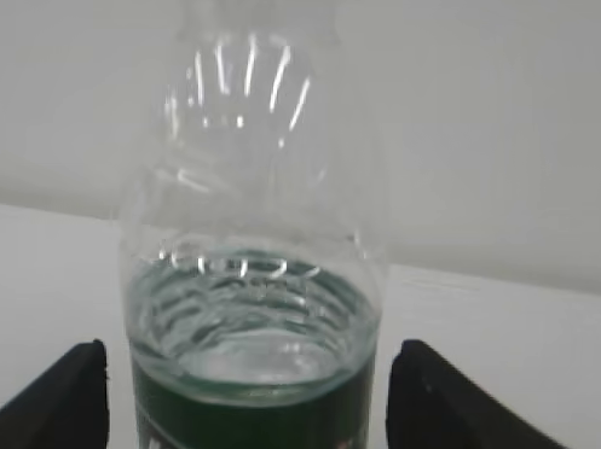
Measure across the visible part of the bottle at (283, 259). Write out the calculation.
True size ≈ 14.8 cm
Edges: (121, 259), (385, 259)
Size in the image = 385 − 121 = 264 px
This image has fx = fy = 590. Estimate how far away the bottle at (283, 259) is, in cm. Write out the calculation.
Distance from the camera = focal length × true size / size in the image = 590 × 14.8 / 264 = 33.1 cm
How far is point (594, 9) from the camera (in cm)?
26.7
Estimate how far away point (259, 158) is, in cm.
34.7
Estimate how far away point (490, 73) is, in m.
0.291
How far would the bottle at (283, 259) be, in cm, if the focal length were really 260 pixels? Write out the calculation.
Distance from the camera = focal length × true size / size in the image = 260 × 14.8 / 264 = 14.6 cm
